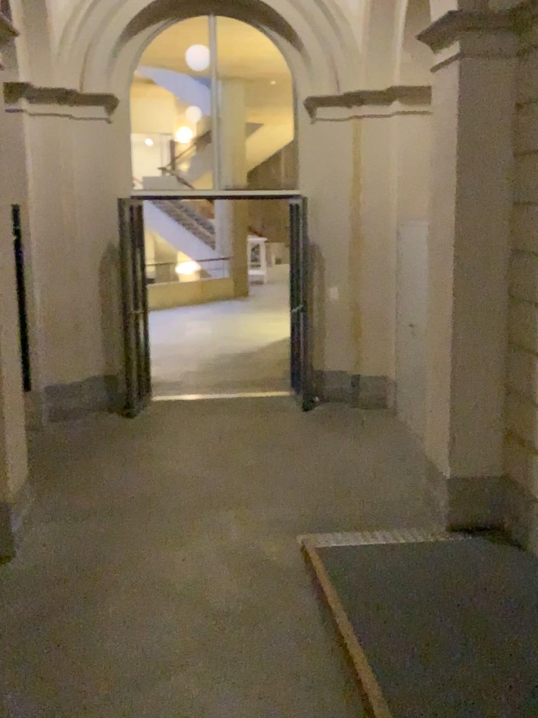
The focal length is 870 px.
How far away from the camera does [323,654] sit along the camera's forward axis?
404cm

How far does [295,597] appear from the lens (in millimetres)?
4611

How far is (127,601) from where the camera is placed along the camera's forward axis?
4566 mm

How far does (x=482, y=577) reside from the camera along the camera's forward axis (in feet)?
15.2

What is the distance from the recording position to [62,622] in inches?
171

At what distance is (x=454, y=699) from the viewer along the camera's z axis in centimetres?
327

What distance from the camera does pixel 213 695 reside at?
3.72 m
